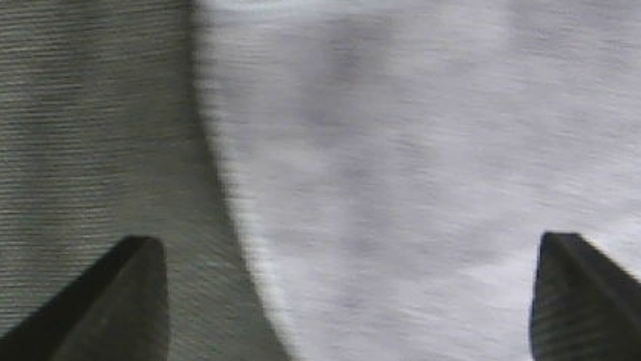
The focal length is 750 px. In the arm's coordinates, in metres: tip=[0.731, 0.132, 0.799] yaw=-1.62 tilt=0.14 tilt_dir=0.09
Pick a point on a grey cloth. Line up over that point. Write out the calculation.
Grey cloth: at (614, 71)
Going straight down, the gripper lands at: (347, 154)
Gap right in the picture ≈ 0.063 m
Gap up in the picture ≈ 0.022 m
Picture right, in the arm's axes = (cos(yaw), sin(yaw)) = (cos(-1.62), sin(-1.62)) = (-0.049, -0.999)
Picture up, in the arm's axes = (-sin(yaw), cos(yaw)) = (0.999, -0.049)
Move = gap right × picture right + gap up × picture up = 0.063 × (-0.049, -0.999) + 0.022 × (0.999, -0.049) = (0.019, -0.064) m
Target = tip + move = (0.731, 0.132) + (0.019, -0.064) = (0.750, 0.068) m
Distance to move = √(0.019² + (-0.064)²) = 0.067 m
Lined up already (within 0.02 m)? 0.067 ≥ 0.02, so no
